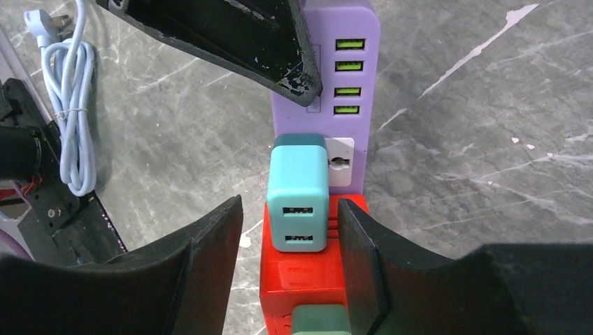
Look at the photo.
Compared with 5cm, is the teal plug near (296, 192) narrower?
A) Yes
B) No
A) Yes
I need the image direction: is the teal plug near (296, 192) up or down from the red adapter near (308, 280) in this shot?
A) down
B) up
B) up
